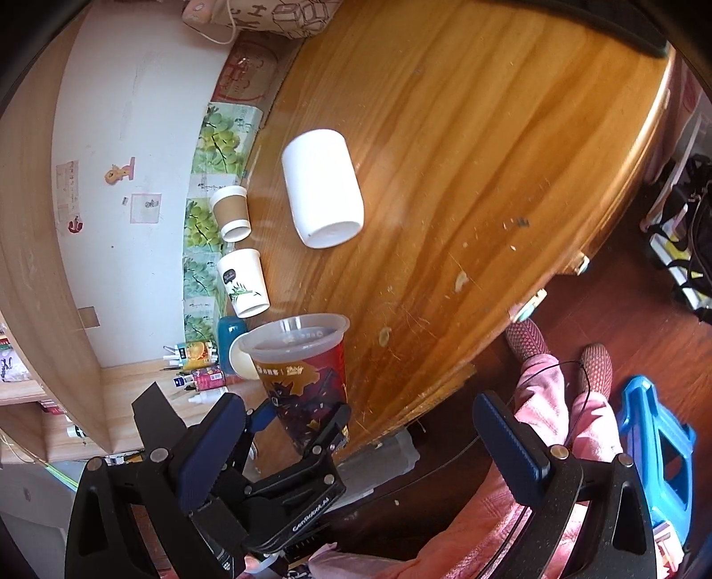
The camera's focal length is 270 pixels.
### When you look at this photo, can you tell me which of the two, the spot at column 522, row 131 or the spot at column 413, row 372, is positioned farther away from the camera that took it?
The spot at column 413, row 372

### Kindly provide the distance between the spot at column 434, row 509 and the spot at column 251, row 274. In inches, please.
55.8 in

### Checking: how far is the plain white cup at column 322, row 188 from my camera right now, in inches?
7.4 in

